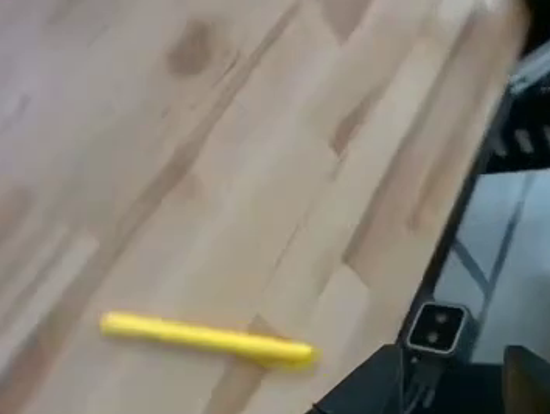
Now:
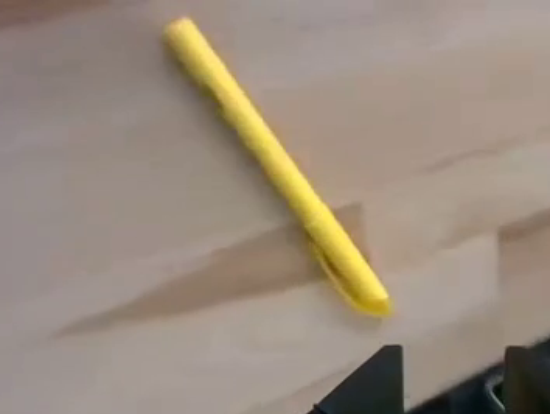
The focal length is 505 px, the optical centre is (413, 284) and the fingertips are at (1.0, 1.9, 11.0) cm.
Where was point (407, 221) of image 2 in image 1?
[288, 300]
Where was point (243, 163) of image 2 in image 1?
[185, 351]
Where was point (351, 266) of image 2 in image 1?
[279, 350]
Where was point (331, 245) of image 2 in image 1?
[259, 349]
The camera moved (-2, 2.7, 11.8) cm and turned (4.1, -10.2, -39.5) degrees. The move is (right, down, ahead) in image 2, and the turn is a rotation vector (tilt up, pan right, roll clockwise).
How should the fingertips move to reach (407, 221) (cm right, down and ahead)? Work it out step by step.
Same point in image 1: (288, 300)
Lens distortion: small
Without the rotation = (288, 300) rotated by (-4.1, 10.2, 39.5) degrees = (380, 281)
Shift in y = 281 - 221 = 60 px
Pixels from centre = 281 - 284 = -3 px
Depth = (focal length * move down - pixels from centre * move ahead) / shift = (505 * 2.7 - (-3) * 11.8) / 60 = (1363.5 - (-35.4)) / 60 = 1398.9 / 60 = 23.3 cm
Right of the camera = (x - centre x) * depth / focal length = (407 - 413) * 23.3 / 505 = -0.3 cm
Down from the camera = (y - centre y) * depth / focal length = (221 - 284) * 23.3 / 505 = -2.9 cm
Offset = (right, down, depth) - fingertips = (-0.3, -2.9, 23.3) - (1.0, 1.9, 11.0) = (-1.3, -4.8, 12.3) cm
Between the fingers? no
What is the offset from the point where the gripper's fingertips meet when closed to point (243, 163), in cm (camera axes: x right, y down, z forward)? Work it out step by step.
Same point in image 1: (185, 351)
Lens distortion: small
Without the rotation = (185, 351) rotated by (-4.1, 10.2, 39.5) degrees = (277, 257)
Shift in y = 257 - 163 = 94 px
Pixels from centre = 257 - 284 = -27 px
Depth = (focal length * move down - pixels from centre * move ahead) / shift = (505 * 2.7 - (-27) * 11.8) / 94 = (1363.5 - (-318.6)) / 94 = 1682.1 / 94 = 17.9 cm
Right of the camera = (x - centre x) * depth / focal length = (243 - 413) * 17.9 / 505 = -6.0 cm
Down from the camera = (y - centre y) * depth / focal length = (163 - 284) * 17.9 / 505 = -4.3 cm
Offset = (right, down, depth) - fingertips = (-6.0, -4.3, 17.9) - (1.0, 1.9, 11.0) = (-7.0, -6.2, 6.9) cm
Between the fingers? no
